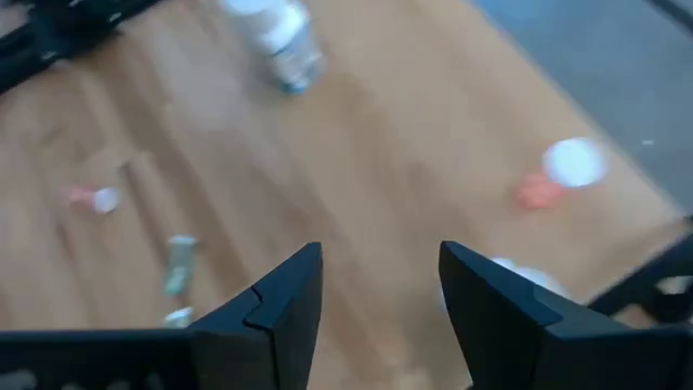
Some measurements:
Operator: Which one is closer to the lens, pixel (632, 291) or pixel (630, 195), in this image?
[A] pixel (630, 195)
[B] pixel (632, 291)
Robot: B
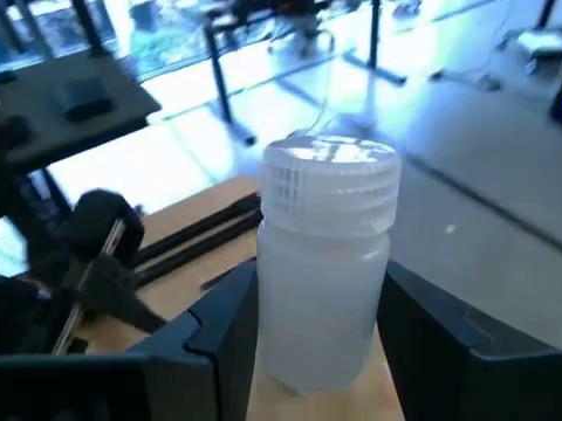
Operator: Which one is closer to the lens, pixel (216, 385) or pixel (254, 316), in this image?
[A] pixel (254, 316)
[B] pixel (216, 385)
Robot: B
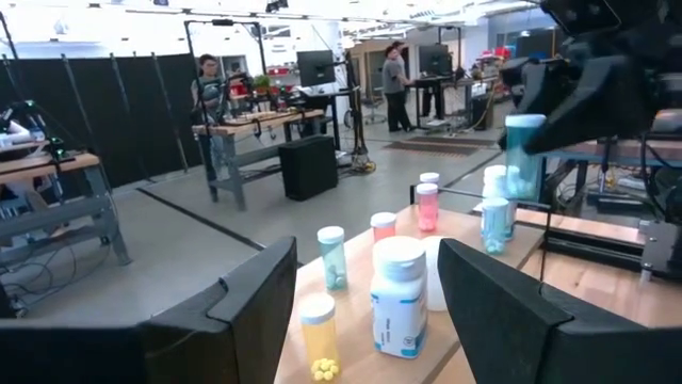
Operator: Which one is closer to the lens, pixel (228, 308) or pixel (389, 59), in this image?
[A] pixel (228, 308)
[B] pixel (389, 59)
Robot: A
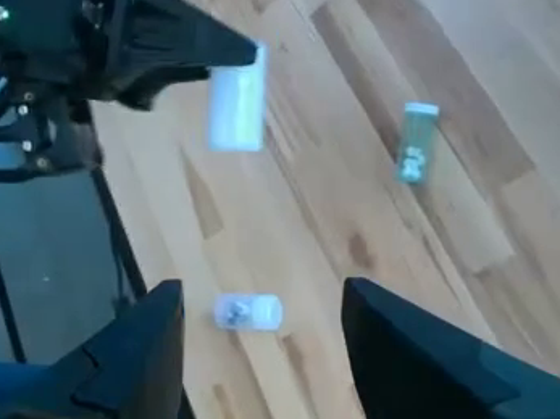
Operator: Which one is closer to the lens, pixel (165, 112) or pixel (278, 374), in this image?
[A] pixel (278, 374)
[B] pixel (165, 112)
Robot: A
